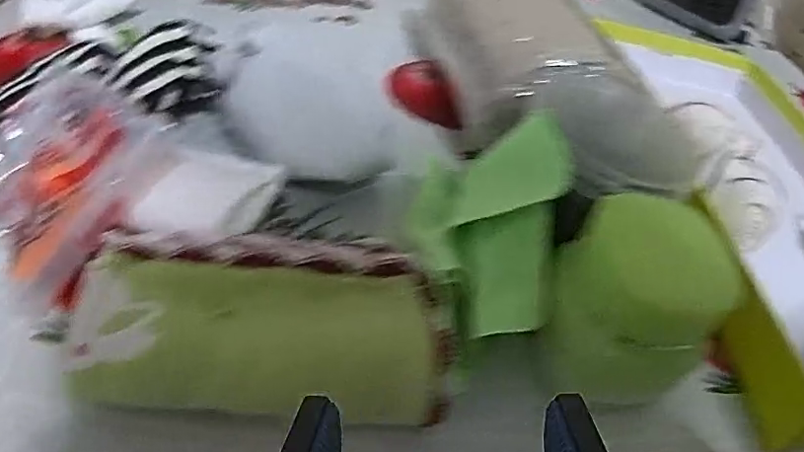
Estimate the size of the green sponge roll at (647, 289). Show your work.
Physical span ≈ 6.7 cm
Endpoints: (631, 405), (661, 197)
Apparent span = √((661 − 631)² + (405 − 197)²) = 210 px
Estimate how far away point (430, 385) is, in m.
0.17
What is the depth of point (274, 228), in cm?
22.4
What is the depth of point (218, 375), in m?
0.15
